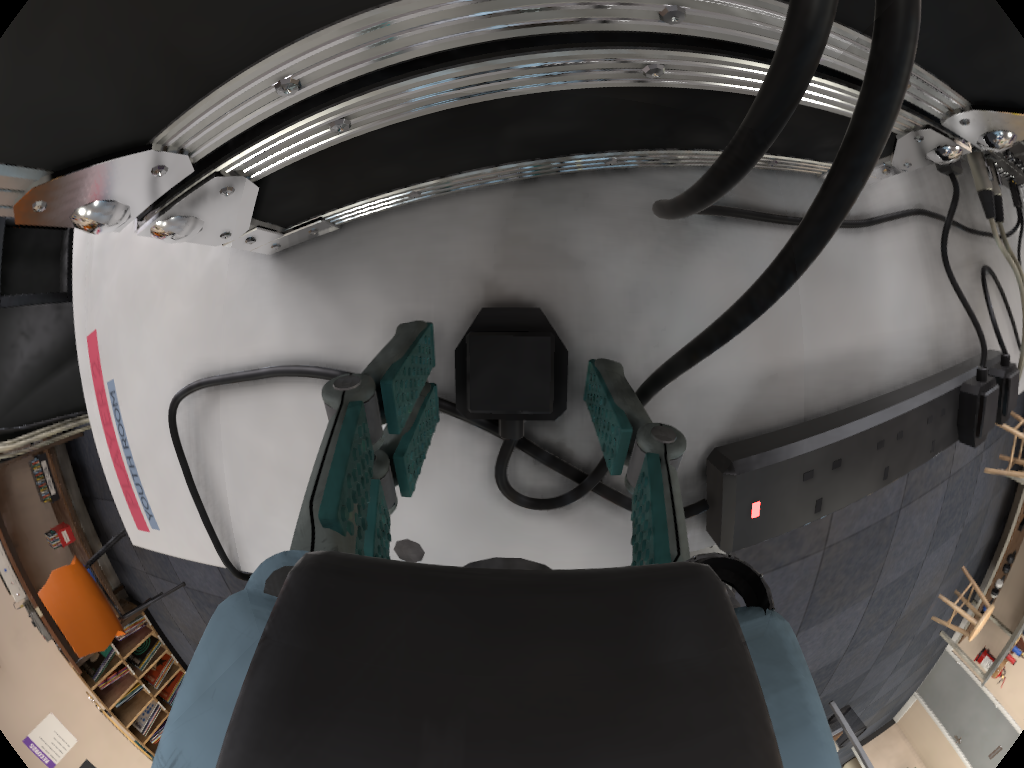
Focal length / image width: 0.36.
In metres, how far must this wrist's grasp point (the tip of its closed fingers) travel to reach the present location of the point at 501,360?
0.023

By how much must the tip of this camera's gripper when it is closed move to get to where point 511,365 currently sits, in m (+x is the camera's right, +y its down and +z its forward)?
(0.000, -0.012, 0.018)

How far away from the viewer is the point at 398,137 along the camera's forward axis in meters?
0.101

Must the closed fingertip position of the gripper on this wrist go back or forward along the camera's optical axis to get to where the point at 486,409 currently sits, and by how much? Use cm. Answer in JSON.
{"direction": "forward", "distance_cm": 2.1}

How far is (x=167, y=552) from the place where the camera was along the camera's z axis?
0.229m

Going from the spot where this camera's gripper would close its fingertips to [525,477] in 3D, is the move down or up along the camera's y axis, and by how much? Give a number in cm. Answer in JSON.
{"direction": "down", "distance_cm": 4.2}

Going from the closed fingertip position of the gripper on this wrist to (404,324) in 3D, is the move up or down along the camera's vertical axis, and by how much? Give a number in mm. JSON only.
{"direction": "up", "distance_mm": 27}

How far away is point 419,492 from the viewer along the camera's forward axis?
0.190 m

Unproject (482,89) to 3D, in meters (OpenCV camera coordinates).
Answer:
(-0.008, -0.082, 0.080)

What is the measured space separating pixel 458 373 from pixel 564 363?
0.045 metres

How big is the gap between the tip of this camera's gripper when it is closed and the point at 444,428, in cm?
6.2

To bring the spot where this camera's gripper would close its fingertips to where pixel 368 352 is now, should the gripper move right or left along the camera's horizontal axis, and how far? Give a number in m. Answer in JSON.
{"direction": "left", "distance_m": 0.072}

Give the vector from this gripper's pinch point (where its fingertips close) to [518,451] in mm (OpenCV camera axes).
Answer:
(4, 28, 49)

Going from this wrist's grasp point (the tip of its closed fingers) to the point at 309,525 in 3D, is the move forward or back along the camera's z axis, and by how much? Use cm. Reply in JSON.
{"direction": "back", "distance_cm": 7.8}

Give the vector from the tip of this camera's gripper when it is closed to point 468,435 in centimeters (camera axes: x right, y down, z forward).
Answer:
(-2.1, 2.1, 4.9)

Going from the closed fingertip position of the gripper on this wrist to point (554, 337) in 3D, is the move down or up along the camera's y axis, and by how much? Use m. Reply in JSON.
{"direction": "up", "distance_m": 0.024}

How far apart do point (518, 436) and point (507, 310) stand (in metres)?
0.055

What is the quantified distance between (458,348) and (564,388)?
0.158 ft

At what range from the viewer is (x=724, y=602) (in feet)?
0.061

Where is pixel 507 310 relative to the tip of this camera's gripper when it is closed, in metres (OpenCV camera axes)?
(-0.001, -0.035, 0.020)
